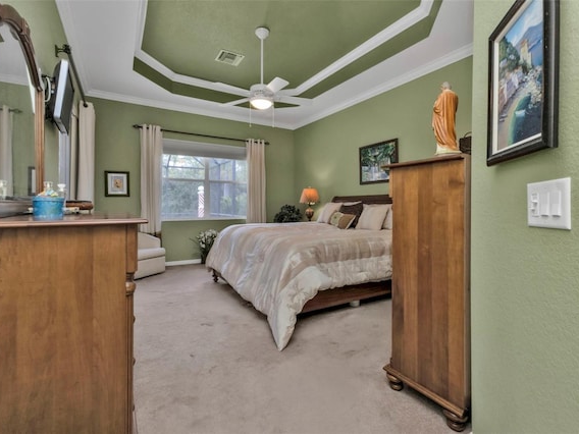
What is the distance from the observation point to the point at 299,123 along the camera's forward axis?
21.1ft

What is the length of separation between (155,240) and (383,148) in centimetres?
379

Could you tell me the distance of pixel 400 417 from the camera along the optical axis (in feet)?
4.86

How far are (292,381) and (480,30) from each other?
1989 mm

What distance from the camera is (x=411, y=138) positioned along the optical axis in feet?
13.4

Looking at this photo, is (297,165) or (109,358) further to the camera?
(297,165)

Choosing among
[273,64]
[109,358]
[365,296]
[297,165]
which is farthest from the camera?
[297,165]

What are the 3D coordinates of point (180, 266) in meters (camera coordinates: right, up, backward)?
(-1.91, -0.87, -5.31)

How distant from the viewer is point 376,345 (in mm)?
2227

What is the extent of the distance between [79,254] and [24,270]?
0.14m

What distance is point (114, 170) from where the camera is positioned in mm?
4909

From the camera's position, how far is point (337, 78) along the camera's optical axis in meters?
4.42

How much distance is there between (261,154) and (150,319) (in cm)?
399

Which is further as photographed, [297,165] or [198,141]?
[297,165]

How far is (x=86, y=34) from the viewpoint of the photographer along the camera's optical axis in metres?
3.09

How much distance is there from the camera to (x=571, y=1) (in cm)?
69

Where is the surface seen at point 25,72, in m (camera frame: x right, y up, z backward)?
(-1.31, 0.72, -1.51)

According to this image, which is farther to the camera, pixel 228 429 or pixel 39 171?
pixel 39 171

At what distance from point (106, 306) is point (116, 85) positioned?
451 cm

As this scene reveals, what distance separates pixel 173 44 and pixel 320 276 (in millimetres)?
3189

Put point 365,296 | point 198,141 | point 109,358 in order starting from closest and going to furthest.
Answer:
point 109,358
point 365,296
point 198,141

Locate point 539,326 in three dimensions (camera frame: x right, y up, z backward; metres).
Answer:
(0.70, -0.30, -0.82)

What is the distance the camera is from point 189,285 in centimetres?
397
